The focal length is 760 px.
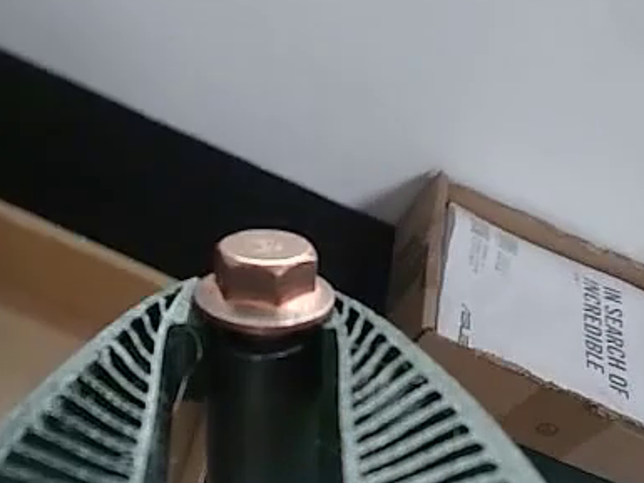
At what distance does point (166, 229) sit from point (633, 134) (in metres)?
0.267

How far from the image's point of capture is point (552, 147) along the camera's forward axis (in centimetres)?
44.6

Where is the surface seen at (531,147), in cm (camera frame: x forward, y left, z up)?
(44.7, -12.1, 5.5)

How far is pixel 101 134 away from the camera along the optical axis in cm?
45.0

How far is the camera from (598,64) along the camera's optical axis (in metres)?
0.407

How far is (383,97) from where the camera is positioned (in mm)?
434

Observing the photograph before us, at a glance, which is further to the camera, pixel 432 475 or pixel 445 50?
pixel 445 50

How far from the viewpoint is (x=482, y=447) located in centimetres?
9.5

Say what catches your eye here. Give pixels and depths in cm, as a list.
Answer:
- black sleeve (253,425): 12.2 cm

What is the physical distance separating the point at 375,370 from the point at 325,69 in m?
0.336

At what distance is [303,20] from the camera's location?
15.97 inches

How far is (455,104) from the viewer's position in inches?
17.01

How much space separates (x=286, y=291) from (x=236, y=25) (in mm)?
323

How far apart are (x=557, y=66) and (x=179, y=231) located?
225 millimetres

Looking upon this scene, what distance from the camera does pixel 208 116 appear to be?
456mm

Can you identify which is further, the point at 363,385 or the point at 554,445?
the point at 554,445

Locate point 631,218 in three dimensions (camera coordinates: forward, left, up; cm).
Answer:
(47.5, -18.7, 1.5)
